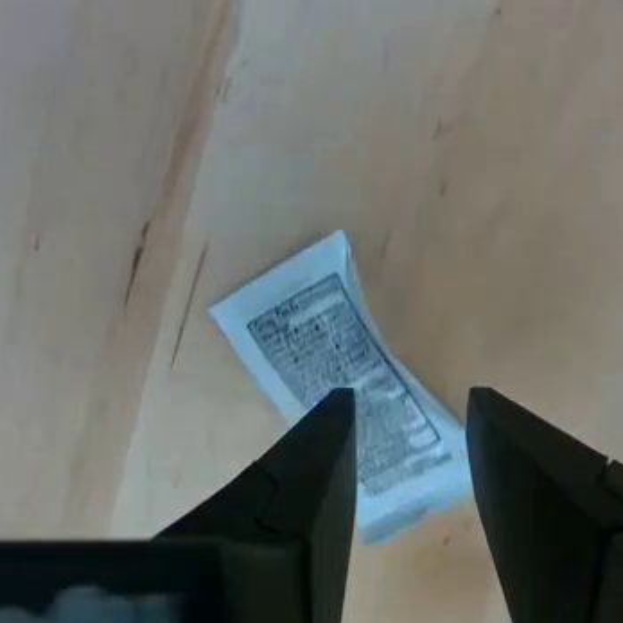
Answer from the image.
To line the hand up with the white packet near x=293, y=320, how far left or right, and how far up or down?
1.0 inches left and 0.6 inches up.

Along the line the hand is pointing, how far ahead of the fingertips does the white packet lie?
About 0.6 inches.

